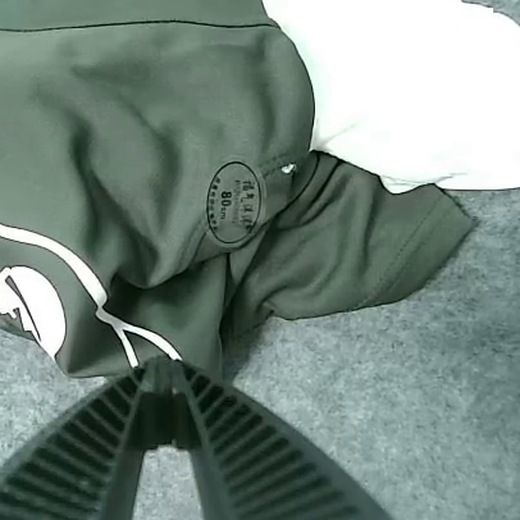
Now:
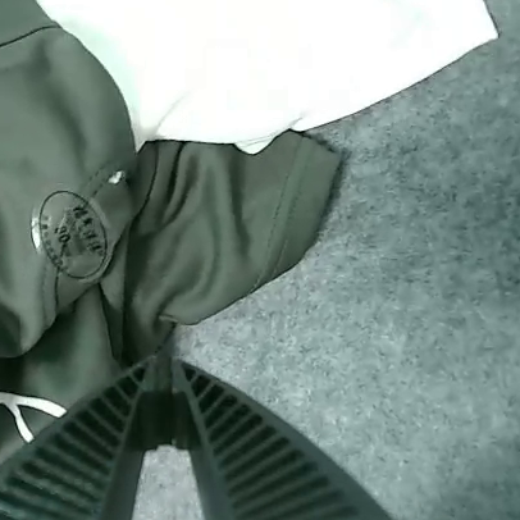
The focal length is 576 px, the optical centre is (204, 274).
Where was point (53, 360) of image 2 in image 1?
[169, 302]
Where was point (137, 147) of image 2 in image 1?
[308, 151]
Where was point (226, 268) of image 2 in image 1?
[339, 280]
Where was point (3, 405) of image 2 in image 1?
[111, 326]
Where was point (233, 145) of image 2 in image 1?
[380, 180]
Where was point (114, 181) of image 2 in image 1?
[285, 171]
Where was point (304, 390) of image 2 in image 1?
[365, 412]
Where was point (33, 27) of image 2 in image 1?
[259, 21]
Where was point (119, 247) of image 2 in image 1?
[262, 228]
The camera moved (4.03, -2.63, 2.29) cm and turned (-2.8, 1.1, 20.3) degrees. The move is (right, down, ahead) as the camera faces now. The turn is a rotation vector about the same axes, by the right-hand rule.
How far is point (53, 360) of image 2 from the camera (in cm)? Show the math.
Same point in image 1: (169, 302)
Lens distortion: small
With the camera's turn undone = (169, 302) rotated by (2.8, -1.1, -20.3) degrees = (165, 287)
Shift in x = 165 - 53 = 112 px
Pixels from centre = 165 - 204 = -39 px
Depth = (focal length * move right - pixels from centre * move ahead) / shift = (576 * 4.03 - (-39) * 2.29) / 112 = (2321.28 - (-89.31)) / 112 = 2410.59 / 112 = 21.5 cm
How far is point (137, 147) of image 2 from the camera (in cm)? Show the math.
Same point in image 1: (308, 151)
Lens distortion: small
With the camera's turn undone = (308, 151) rotated by (2.8, -1.1, -20.3) degrees = (244, 95)
Shift in x = 244 - 137 = 107 px
Pixels from centre = 244 - 204 = 40 px
Depth = (focal length * move right - pixels from centre * move ahead) / shift = (576 * 4.03 - 40 * 2.29) / 107 = (2321.28 - 91.6) / 107 = 2229.68 / 107 = 20.8 cm
